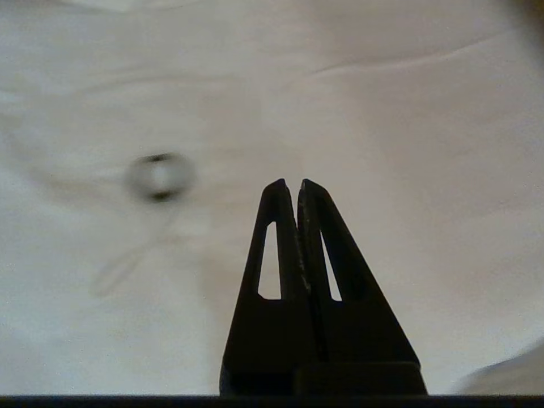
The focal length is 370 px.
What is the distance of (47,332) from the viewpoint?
35.9cm

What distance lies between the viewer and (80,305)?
37.5cm

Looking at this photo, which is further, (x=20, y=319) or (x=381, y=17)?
(x=381, y=17)

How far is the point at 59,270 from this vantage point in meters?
0.383

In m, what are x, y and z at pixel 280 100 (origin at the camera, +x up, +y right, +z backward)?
(0.127, 0.010, -0.450)

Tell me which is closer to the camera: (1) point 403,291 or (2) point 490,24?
(1) point 403,291

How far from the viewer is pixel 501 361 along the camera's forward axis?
14.02 inches

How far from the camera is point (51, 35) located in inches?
19.39

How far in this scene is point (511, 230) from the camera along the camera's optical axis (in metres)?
0.405

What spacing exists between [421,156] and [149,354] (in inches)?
14.57

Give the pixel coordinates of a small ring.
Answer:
(160, 177)

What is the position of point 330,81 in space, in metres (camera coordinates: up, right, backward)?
(0.148, 0.069, -0.445)

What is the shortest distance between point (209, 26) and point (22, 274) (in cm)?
40.5

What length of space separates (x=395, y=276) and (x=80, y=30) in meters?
0.517

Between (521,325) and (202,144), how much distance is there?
1.340ft

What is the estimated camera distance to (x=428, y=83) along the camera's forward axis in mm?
478

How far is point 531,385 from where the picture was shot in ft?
1.166
